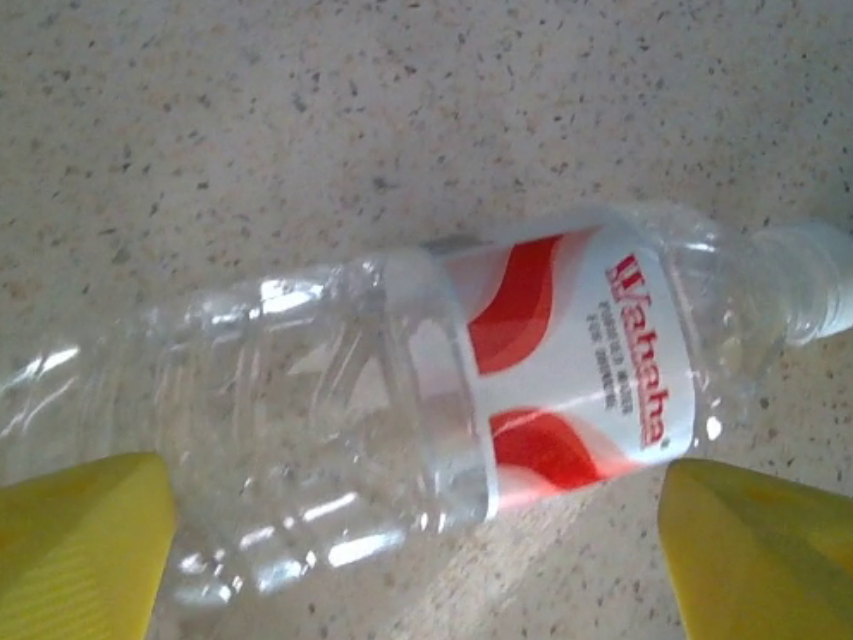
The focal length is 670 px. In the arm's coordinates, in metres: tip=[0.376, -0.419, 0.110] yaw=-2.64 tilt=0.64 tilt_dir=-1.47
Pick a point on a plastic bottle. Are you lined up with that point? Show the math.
Plastic bottle: pixel (337, 412)
Where the gripper would land if lowered straight down: (360, 443)
Gap right in the image ≈ -0.003 m
Gap up in the image ≈ 0.006 m
Image right, in the arm's axes = (cos(yaw), sin(yaw)) = (cos(-2.64), sin(-2.64)) = (-0.877, -0.481)
Image up, in the arm's axes = (-sin(yaw), cos(yaw)) = (0.481, -0.877)
Move = gap right · image right + gap up · image up = -0.003 · (-0.877, -0.481) + 0.006 · (0.481, -0.877) = (0.006, -0.004) m
Target = tip + move = (0.376, -0.419) + (0.006, -0.004) = (0.382, -0.423) m
Length of the move = √(0.006² + (-0.004)²) = 0.007 m
Lined up (within 0.02 m)? 0.007 < 0.02, so yes
